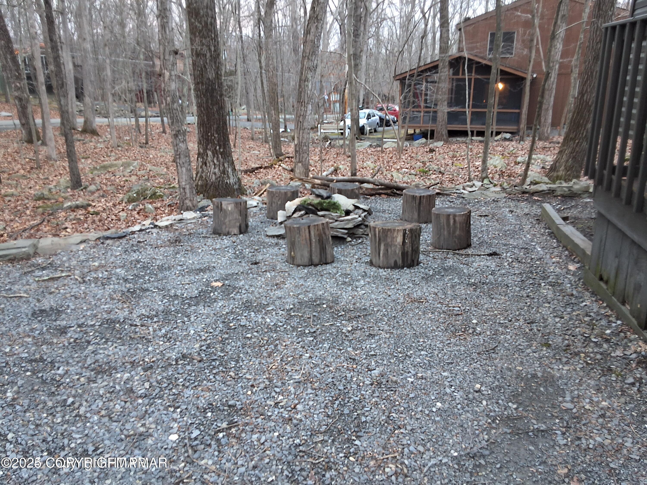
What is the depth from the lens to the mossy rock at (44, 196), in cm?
841.2
